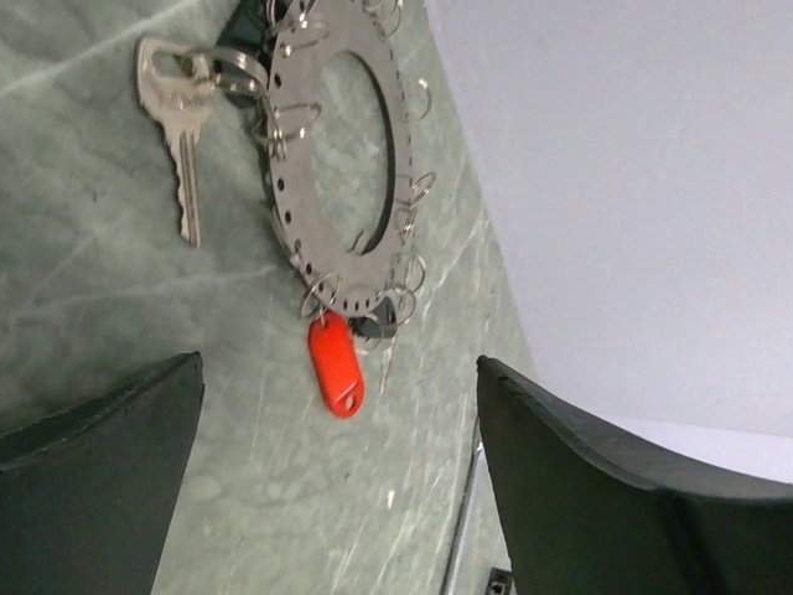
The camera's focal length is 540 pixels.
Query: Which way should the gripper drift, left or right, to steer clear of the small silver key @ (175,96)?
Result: right
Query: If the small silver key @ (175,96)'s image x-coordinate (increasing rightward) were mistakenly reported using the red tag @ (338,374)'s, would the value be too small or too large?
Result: too large
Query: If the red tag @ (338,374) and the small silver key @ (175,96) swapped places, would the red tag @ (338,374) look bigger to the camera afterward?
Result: yes
